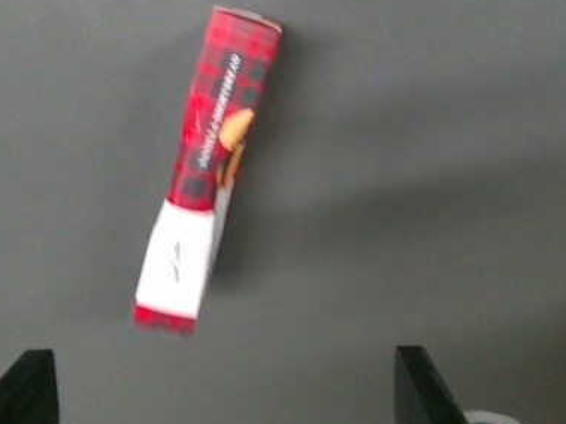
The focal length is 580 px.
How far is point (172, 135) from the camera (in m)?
0.449
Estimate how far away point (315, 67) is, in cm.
43.5
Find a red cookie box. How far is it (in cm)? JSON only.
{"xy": [208, 172], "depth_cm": 34.4}
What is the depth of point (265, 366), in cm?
49.9
